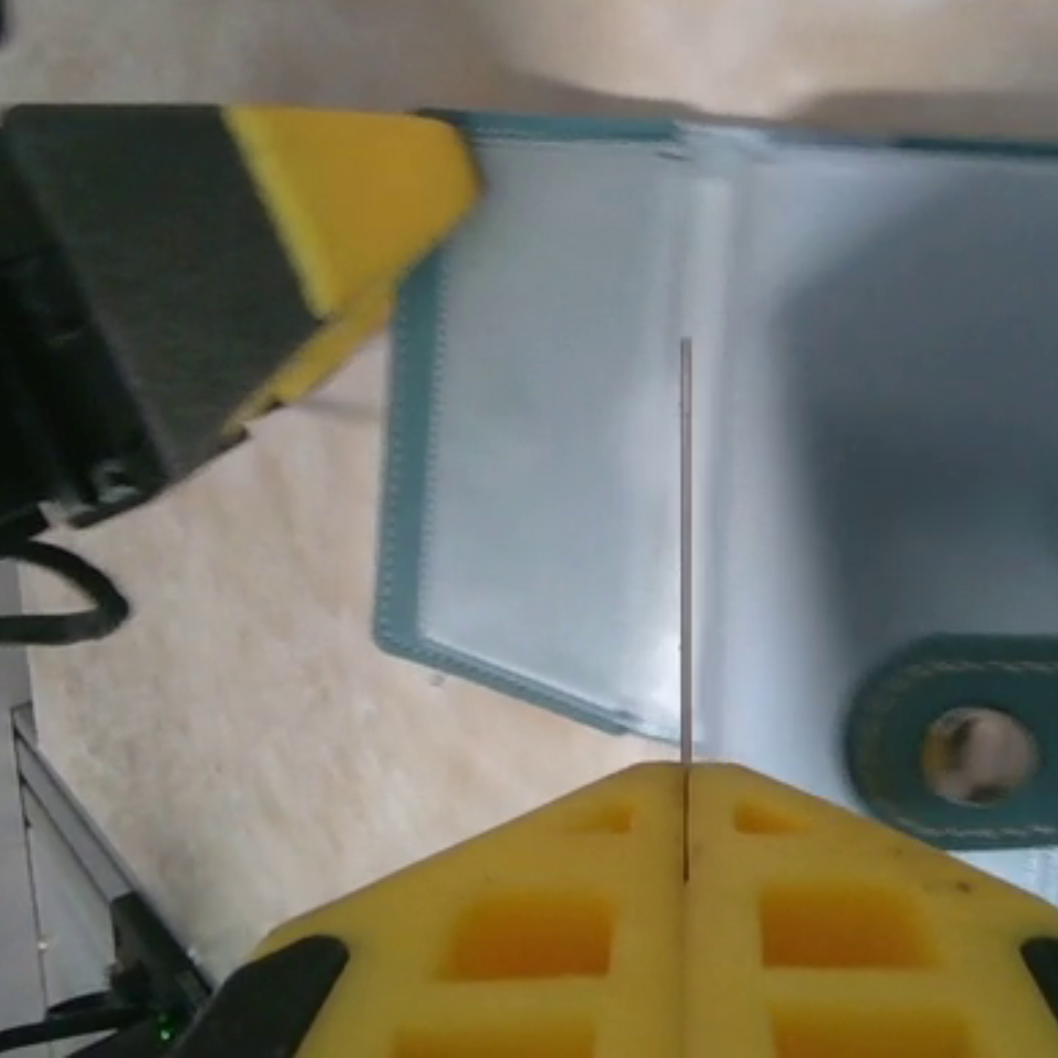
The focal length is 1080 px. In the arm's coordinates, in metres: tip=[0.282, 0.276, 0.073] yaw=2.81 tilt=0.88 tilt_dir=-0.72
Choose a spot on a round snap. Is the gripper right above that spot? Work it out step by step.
Round snap: pixel (977, 755)
Where the gripper would land: (1014, 665)
Error right in the image: about 0.013 m (as if seen from straight overhead; perspective puts the point's pixel left of the landing spot)
Error up in the image: about 0.003 m
Image right, in the arm's axes = (cos(yaw), sin(yaw)) = (cos(2.81), sin(2.81)) = (-0.946, 0.326)
Image up, in the arm's axes = (-sin(yaw), cos(yaw)) = (-0.326, -0.946)
Move = error right * image right + error up * image up = 0.013 * (-0.946, 0.326) + 0.003 * (-0.326, -0.946) = (-0.013, 0.001) m
New position = tip + move = (0.282, 0.276) + (-0.013, 0.001) = (0.269, 0.277) m
Length of the move = sqrt((-0.013)^2 + 0.001^2) = 0.013 m
Lined up (within 0.02 m)? 0.013 < 0.02, so yes
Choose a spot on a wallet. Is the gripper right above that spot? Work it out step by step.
Wallet: pixel (1026, 395)
Where the gripper would land: (1014, 665)
Error right in the image: about -0.001 m
Error up in the image: about 0.033 m
Image right, in the arm's axes = (cos(yaw), sin(yaw)) = (cos(2.81), sin(2.81)) = (-0.946, 0.326)
Image up, in the arm's axes = (-sin(yaw), cos(yaw)) = (-0.326, -0.946)
Move = error right * image right + error up * image up = -0.001 * (-0.946, 0.326) + 0.033 * (-0.326, -0.946) = (-0.010, -0.032) m
New position = tip + move = (0.282, 0.276) + (-0.010, -0.032) = (0.272, 0.244) m
Length of the move = sqrt((-0.010)^2 + (-0.032)^2) = 0.034 m
Lined up (within 0.02 m)? 0.034 >= 0.02, so no
